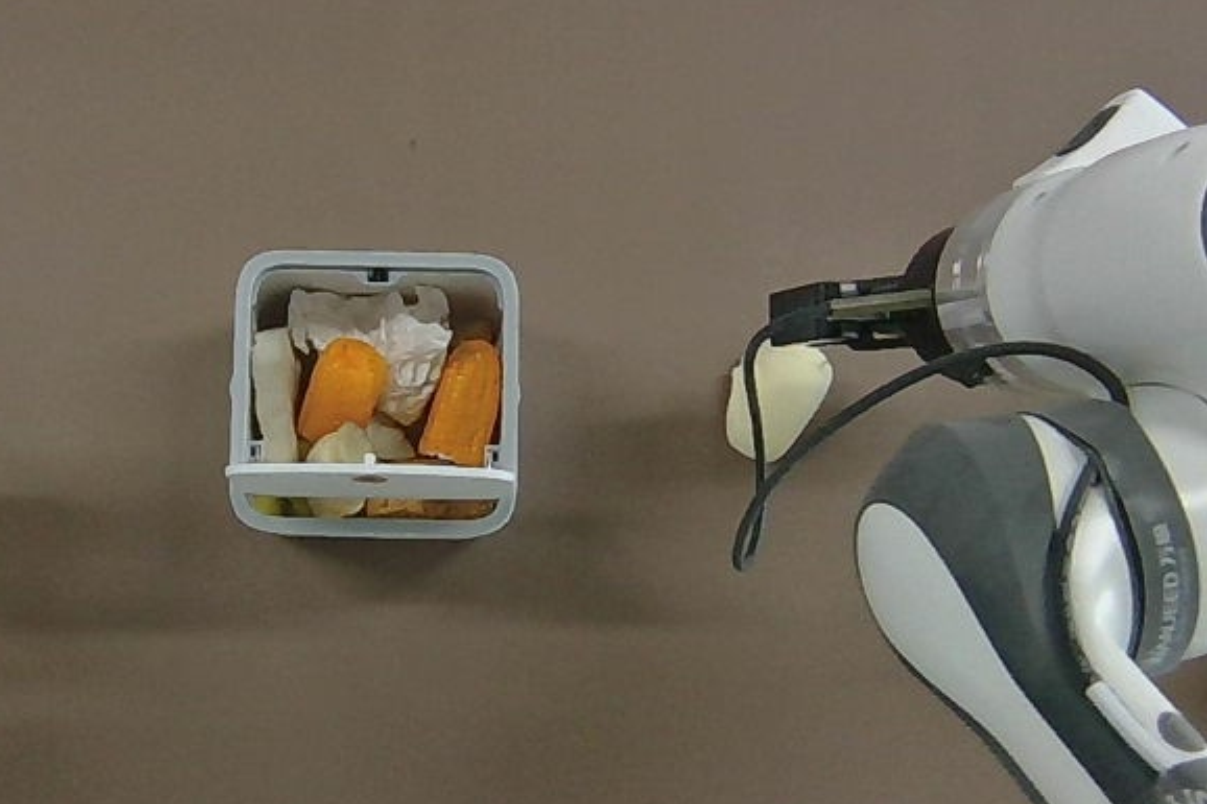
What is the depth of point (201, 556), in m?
0.865
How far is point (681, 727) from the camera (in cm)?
85.6
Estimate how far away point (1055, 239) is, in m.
0.516
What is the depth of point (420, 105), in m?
0.905
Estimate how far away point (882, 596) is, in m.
0.509
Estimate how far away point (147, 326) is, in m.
0.887
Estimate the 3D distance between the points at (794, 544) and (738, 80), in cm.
29.7
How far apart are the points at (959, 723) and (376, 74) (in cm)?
53.5
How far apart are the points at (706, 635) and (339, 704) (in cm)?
22.5
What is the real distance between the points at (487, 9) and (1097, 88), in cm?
39.1
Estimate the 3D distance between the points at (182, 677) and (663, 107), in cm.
46.2
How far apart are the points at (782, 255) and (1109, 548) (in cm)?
45.6
